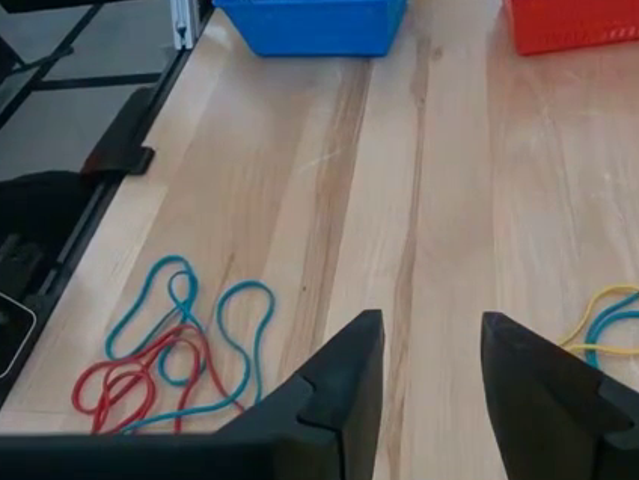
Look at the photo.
<question>how far from the blue basket at pixel (x=305, y=14) are the gripper tips right now
(Unit: inches) Answer in a sentence.</question>
<answer>The blue basket at pixel (x=305, y=14) lies roughly 13.8 inches from the fingertips.</answer>
<question>Does the red basket at pixel (x=573, y=9) lie on the left-hand or right-hand side of the gripper? Answer in a sentence.</question>
<answer>To line up with the red basket at pixel (x=573, y=9), the gripper must shift right.</answer>
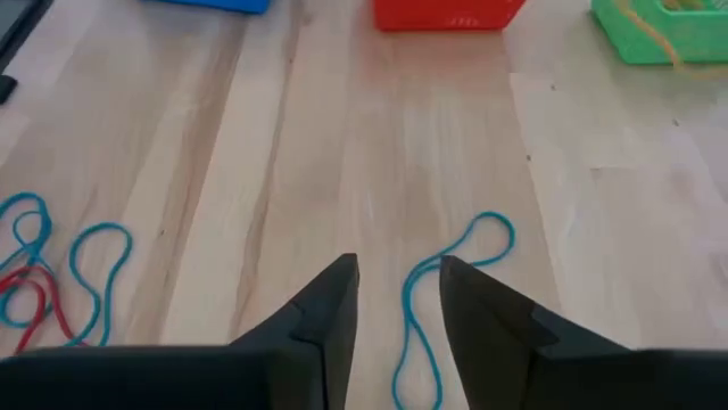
<question>how far from the green basket at pixel (x=694, y=29) are the gripper tips right now
(Unit: inches) Answer in a sentence.</question>
<answer>The green basket at pixel (x=694, y=29) lies roughly 13.8 inches from the fingertips.</answer>
<question>Does the red basket at pixel (x=400, y=17) lie on the left-hand or right-hand side of the gripper? Answer in a sentence.</question>
<answer>To line up with the red basket at pixel (x=400, y=17), the gripper must shift right.</answer>
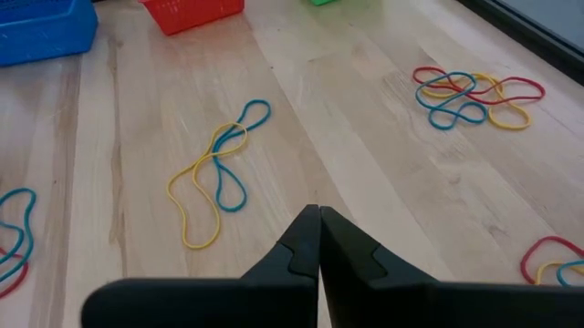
<question>how far from the red basket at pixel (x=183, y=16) are the gripper tips right now
(Unit: inches) Answer in a sentence.</question>
<answer>The red basket lies roughly 16.3 inches from the fingertips.</answer>
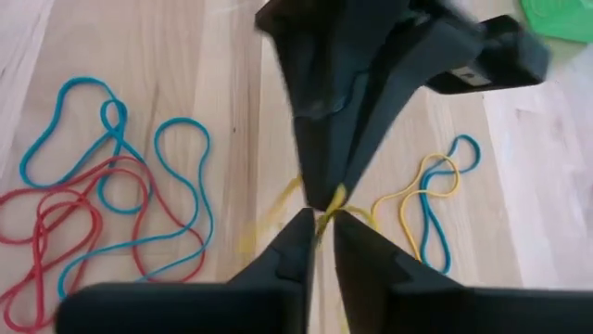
<question>how far from the green basket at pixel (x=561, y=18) are the gripper tips right now
(Unit: inches) Answer in a sentence.</question>
<answer>The green basket lies roughly 16.8 inches from the fingertips.</answer>
